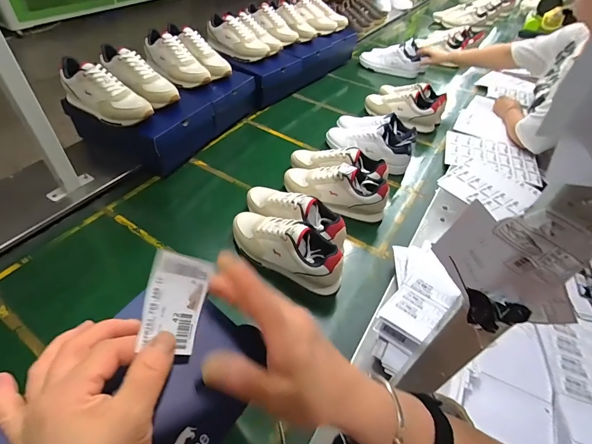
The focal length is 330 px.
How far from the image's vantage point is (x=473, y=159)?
1.084m

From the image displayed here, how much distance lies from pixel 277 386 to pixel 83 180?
870mm

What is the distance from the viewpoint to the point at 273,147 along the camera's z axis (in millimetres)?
1150

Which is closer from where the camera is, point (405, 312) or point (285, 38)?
point (405, 312)

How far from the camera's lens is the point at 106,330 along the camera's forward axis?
0.727ft

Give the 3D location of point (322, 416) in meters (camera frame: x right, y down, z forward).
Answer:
(0.017, 0.126, 0.216)

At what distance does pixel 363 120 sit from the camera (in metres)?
1.125

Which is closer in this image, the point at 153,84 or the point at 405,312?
the point at 405,312

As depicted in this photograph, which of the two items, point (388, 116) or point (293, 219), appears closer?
point (293, 219)

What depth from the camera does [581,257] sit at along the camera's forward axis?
0.226 m

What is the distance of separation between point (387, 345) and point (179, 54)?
97.4 centimetres

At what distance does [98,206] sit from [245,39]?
763mm

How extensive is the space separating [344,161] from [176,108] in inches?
19.69

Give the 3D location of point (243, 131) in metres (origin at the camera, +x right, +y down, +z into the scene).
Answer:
(-0.190, -0.323, 1.174)

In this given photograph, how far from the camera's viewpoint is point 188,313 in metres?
0.239

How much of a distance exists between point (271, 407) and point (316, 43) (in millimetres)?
1492

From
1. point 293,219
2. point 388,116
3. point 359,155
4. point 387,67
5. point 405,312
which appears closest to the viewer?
point 405,312

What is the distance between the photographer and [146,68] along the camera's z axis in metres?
0.895

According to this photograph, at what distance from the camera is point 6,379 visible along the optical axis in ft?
0.682

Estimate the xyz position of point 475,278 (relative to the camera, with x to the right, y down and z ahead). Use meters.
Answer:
(0.151, 0.047, 0.286)

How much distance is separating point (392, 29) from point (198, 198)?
214.2cm

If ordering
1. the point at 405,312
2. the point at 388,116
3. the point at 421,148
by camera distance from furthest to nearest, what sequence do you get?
the point at 421,148
the point at 388,116
the point at 405,312

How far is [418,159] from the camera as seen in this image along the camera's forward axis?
118.6 cm
